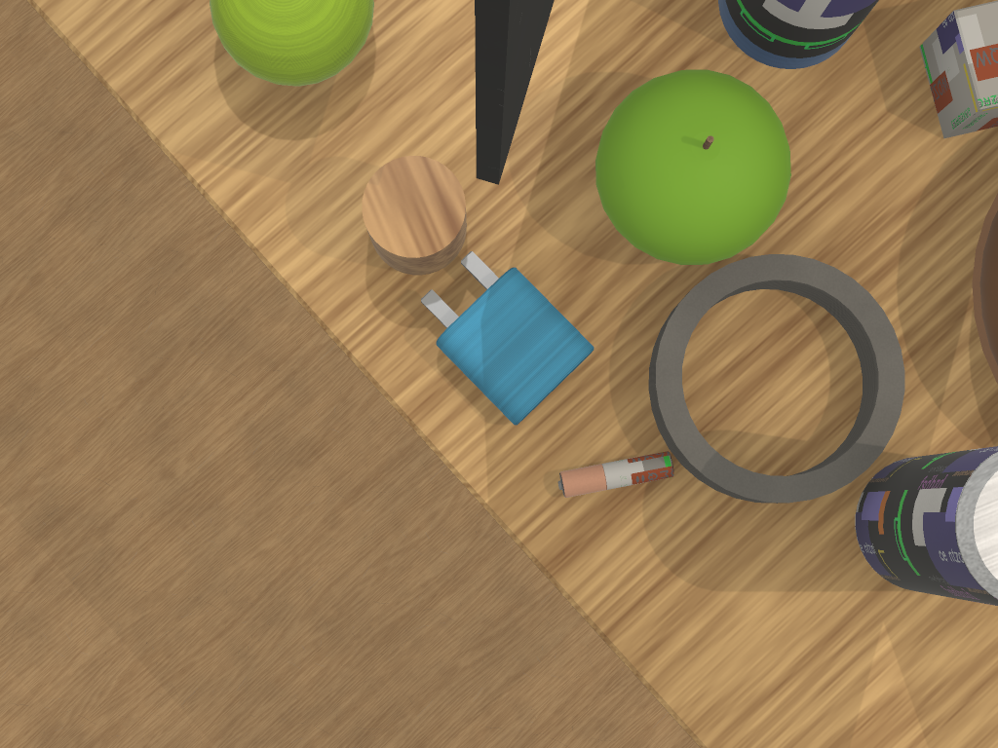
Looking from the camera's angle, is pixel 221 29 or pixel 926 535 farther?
pixel 221 29

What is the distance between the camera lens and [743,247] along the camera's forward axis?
56.4cm

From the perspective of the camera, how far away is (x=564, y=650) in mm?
1429

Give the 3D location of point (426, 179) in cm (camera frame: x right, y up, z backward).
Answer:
(-2.7, 7.3, -56.4)

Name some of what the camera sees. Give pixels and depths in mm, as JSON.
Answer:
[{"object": "plug", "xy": [509, 340], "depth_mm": 577}, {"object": "cylinder", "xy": [415, 214], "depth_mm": 563}]

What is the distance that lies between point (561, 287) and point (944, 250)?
0.16 meters

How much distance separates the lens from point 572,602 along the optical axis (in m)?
0.59

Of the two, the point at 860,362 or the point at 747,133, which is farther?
the point at 860,362

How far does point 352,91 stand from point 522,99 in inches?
5.05

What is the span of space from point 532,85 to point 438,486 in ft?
2.84

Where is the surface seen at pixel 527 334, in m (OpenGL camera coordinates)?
(0.011, 0.015, -0.577)

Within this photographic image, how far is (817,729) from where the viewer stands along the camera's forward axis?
0.59 metres

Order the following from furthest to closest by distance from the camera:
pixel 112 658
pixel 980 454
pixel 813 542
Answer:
pixel 112 658
pixel 813 542
pixel 980 454

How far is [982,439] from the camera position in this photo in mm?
599

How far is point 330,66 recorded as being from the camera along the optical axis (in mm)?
574

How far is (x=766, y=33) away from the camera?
581mm

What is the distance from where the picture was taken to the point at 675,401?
574 millimetres

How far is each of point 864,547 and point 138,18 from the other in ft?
1.18
